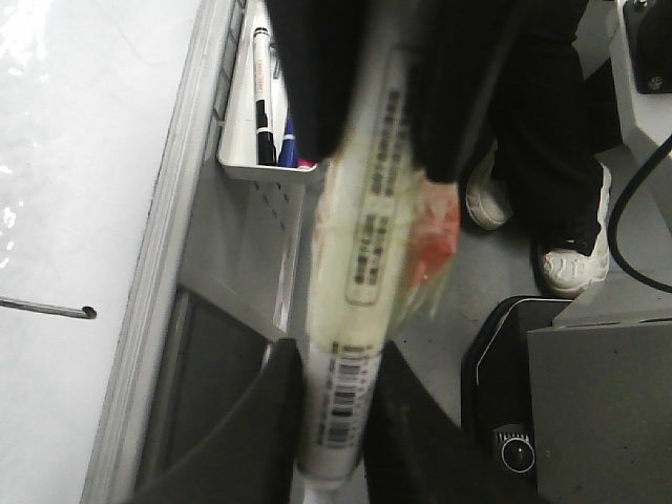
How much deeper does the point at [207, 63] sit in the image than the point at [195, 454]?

8.5 in

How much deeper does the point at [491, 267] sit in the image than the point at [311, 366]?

38.6 in

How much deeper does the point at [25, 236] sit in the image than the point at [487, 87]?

5.6 in

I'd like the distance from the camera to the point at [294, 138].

3.5 in

